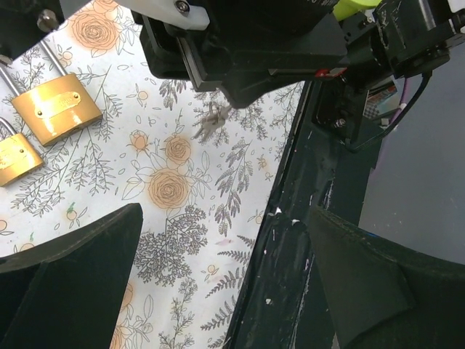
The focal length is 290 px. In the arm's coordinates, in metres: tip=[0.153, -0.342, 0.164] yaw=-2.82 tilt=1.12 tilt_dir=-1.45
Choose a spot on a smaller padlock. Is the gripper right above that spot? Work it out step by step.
Smaller padlock: pixel (19, 158)
Going straight down, the gripper lands at: (171, 222)
Offset right in the picture ≈ -0.128 m
Offset up in the picture ≈ 0.048 m
Picture right, in the arm's axes = (cos(yaw), sin(yaw)) = (cos(-2.82), sin(-2.82)) = (-0.949, -0.316)
Picture up, in the arm's axes = (-sin(yaw), cos(yaw)) = (0.316, -0.949)
Move = offset right * picture right + offset up * picture up = -0.128 * (-0.949, -0.316) + 0.048 * (0.316, -0.949) = (0.137, -0.005) m
Target = tip + move = (0.153, -0.342) + (0.137, -0.005) = (0.290, -0.347) m
Distance to move = sqrt(0.137^2 + (-0.005)^2) = 0.137 m
Lined up (within 0.02 m)? 0.137 >= 0.02, so no
